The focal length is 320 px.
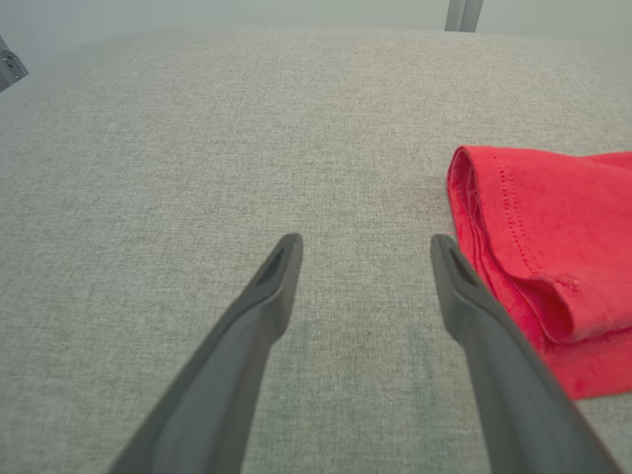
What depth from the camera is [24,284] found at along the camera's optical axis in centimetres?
16.2

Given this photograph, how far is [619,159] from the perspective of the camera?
0.164 metres

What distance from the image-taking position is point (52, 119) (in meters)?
0.254

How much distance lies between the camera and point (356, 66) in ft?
0.891

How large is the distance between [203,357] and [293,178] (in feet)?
0.430

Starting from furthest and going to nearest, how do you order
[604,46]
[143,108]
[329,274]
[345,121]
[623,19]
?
[623,19] → [604,46] → [143,108] → [345,121] → [329,274]

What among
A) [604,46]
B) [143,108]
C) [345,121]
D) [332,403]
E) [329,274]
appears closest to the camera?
[332,403]

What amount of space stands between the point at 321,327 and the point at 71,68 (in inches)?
14.56

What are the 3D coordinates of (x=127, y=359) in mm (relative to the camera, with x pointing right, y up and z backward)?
(-75, -49, -139)

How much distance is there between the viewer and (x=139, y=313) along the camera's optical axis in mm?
149

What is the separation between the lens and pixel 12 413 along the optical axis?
0.132 meters

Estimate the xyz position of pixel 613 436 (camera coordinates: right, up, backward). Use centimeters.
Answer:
(11.3, -7.7, -10.7)

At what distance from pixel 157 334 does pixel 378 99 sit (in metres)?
0.205

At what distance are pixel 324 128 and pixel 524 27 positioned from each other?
688 mm

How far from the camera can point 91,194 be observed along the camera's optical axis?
193 millimetres

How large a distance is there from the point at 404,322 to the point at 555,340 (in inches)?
2.28

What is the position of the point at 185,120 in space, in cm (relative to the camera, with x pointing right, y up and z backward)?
(-8.9, 8.2, -23.2)

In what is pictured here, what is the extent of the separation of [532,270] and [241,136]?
7.24 inches

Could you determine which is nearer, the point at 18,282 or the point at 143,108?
the point at 18,282

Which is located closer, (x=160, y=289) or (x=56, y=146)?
(x=160, y=289)

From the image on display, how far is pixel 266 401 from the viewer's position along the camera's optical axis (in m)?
0.127

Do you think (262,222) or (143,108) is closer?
(262,222)

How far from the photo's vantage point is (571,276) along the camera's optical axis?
0.382 feet
